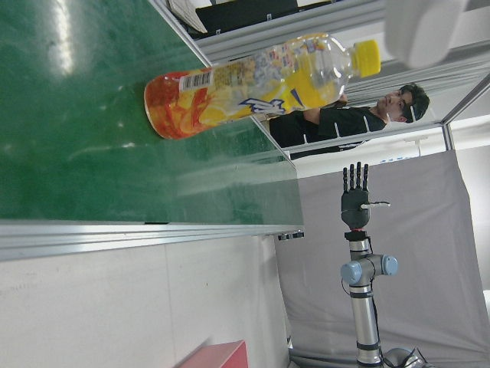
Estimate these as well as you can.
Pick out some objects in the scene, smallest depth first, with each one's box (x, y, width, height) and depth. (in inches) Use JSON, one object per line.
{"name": "plastic drink bottle", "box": [144, 34, 237, 105], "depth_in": 12.1}
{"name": "gray curtain", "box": [276, 151, 214, 217], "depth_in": 64.6}

